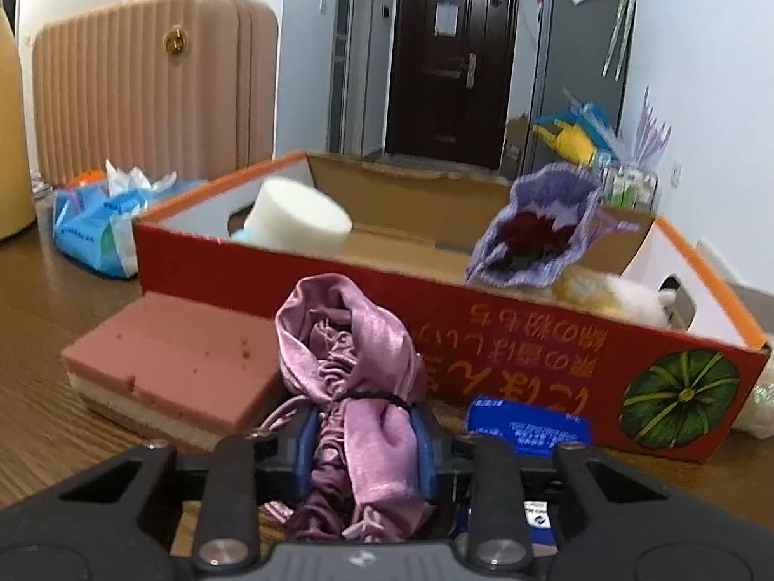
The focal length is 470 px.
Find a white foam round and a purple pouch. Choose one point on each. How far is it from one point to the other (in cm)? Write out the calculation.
White foam round: at (296, 220), depth: about 26.0 cm
Purple pouch: at (540, 233), depth: about 22.3 cm
Difference in the image plane: about 12.6 cm
Depth difference = 26.0 - 22.3 = 3.7 cm
Distance = sqrt(difference in the image plane^2 + depth difference^2) = sqrt(12.6^2 + 3.7^2) = 13.1 cm
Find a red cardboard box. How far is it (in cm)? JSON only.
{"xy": [522, 346], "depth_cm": 18.9}
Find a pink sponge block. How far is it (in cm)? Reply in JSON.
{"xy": [173, 364], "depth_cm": 18.8}
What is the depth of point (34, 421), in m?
0.186
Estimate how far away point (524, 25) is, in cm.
370.1
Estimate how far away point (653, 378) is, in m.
0.176
